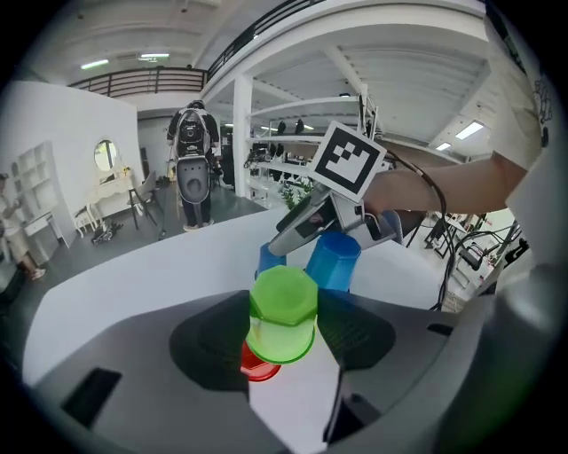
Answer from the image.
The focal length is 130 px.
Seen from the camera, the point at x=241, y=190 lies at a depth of 2921mm.
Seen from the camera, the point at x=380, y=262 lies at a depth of 325mm.
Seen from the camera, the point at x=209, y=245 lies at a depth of 350mm.
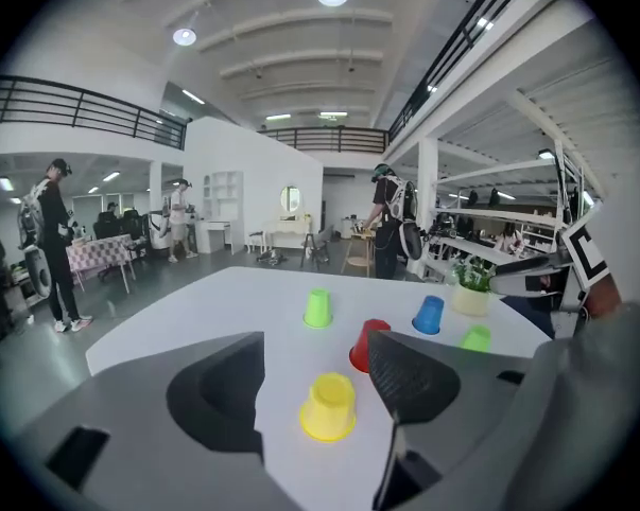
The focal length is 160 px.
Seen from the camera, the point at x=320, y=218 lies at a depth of 3817mm.
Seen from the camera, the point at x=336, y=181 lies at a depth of 5905mm.
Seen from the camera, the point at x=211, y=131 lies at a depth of 3204mm.
